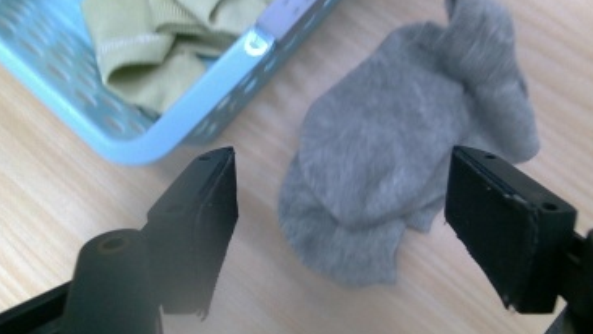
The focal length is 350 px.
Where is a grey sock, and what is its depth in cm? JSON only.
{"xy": [433, 96], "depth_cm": 17.9}
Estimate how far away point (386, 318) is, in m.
0.191
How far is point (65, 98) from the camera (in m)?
0.118
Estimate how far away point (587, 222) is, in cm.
19.1
